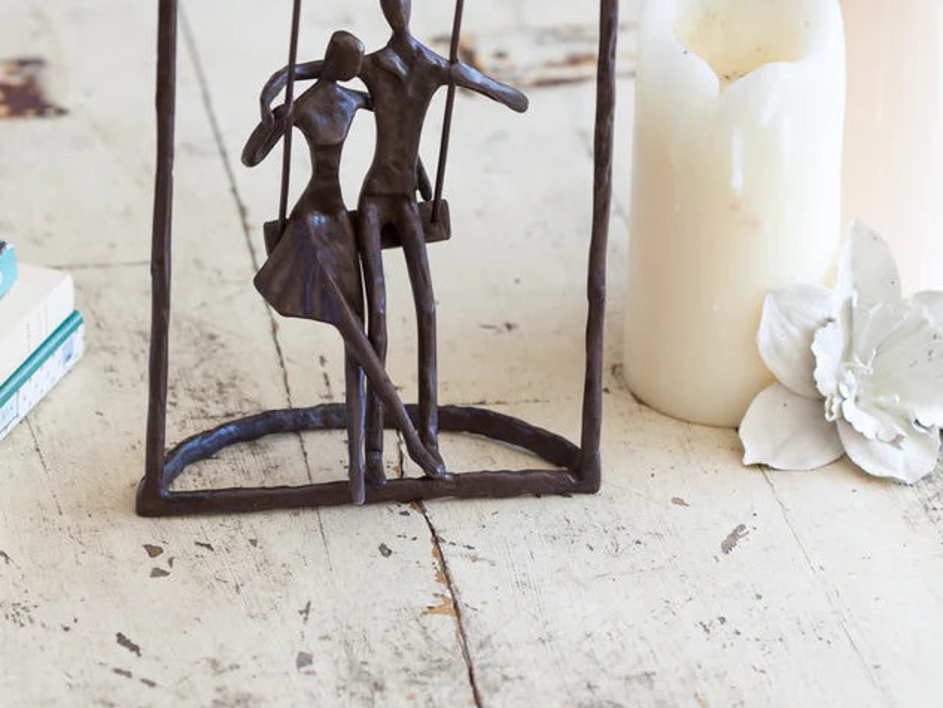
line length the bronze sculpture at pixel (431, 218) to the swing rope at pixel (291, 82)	7.1 centimeters
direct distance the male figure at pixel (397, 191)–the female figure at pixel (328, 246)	2.9 centimeters
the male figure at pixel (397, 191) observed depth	92.2 centimeters
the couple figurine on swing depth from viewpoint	92.5 centimeters
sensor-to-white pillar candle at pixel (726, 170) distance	95.6 centimeters
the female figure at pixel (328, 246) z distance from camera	91.7 centimeters
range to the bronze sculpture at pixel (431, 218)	93.2 centimeters
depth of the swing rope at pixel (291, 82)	89.8 centimeters
